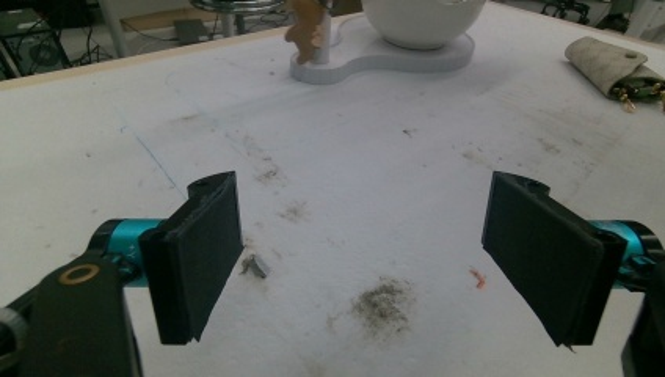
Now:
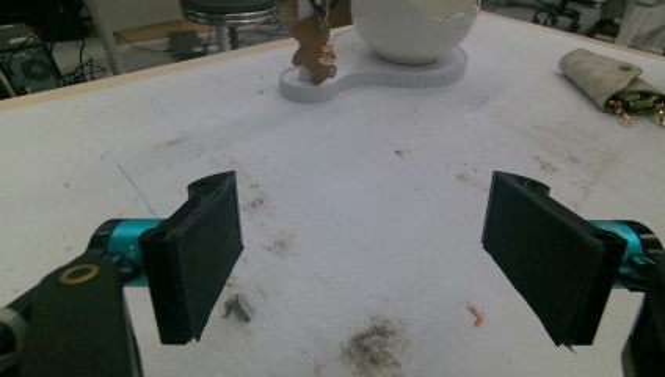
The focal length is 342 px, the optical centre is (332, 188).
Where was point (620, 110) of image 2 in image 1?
[624, 97]
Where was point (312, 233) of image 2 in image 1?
[324, 202]
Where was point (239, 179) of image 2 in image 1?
[252, 153]
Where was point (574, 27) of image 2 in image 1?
[583, 21]
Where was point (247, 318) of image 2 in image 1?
[263, 275]
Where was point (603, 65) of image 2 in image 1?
[609, 52]
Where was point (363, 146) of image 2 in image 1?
[371, 125]
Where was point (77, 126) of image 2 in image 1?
[96, 101]
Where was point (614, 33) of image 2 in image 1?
[623, 28]
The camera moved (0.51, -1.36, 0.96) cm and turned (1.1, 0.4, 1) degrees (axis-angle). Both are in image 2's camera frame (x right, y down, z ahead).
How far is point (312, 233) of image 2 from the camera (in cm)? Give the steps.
In image 1: (324, 202)
Lens distortion: small
Corrected for the turn = (324, 202) rotated by (-1.1, -0.4, -1) degrees = (322, 209)
Parallax in y = 209 − 233 = -24 px
Pixels from centre = 209 − 188 = 21 px
Depth = (focal length × move down − pixels from centre × move ahead) / parallax = (342 × (-1.36) − 21 × 0.96) / (-24) = (-465.12 − 20.16) / (-24) = -485.28 / (-24) = 20.2 cm
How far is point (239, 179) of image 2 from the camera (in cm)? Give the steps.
In image 1: (252, 153)
Lens distortion: small
Corrected for the turn = (252, 153) rotated by (-1.1, -0.4, -1) degrees = (249, 161)
Parallax in y = 161 − 179 = -18 px
Pixels from centre = 161 − 188 = -27 px
Depth = (focal length × move down − pixels from centre × move ahead) / parallax = (342 × (-1.36) − (-27) × 0.96) / (-18) = (-465.12 − (-25.92)) / (-18) = -439.2 / (-18) = 24.4 cm
